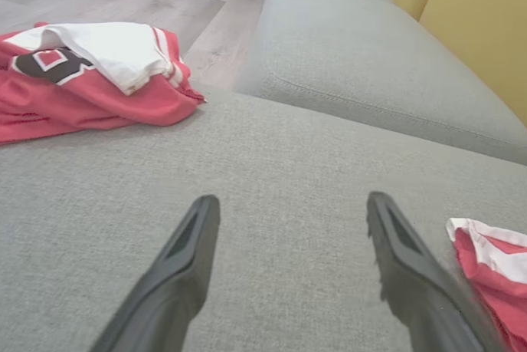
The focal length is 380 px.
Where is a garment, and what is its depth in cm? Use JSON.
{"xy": [61, 78], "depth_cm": 26.4}
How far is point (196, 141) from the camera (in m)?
0.314
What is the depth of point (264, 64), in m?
0.642
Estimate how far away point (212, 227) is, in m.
0.096
